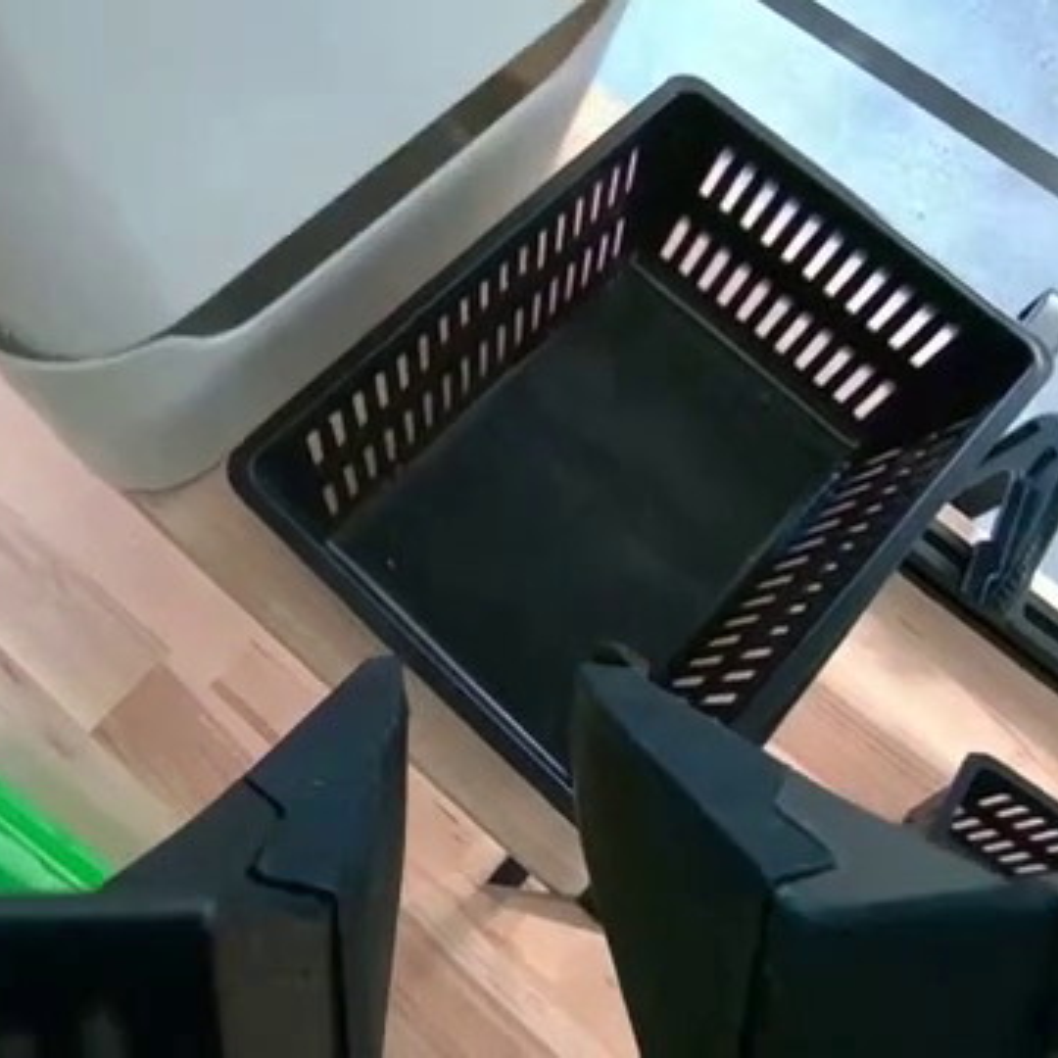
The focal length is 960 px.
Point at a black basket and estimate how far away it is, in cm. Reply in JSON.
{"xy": [636, 445], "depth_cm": 25.3}
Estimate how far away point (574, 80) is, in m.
0.226
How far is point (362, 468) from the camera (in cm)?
23.1
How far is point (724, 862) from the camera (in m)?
0.067
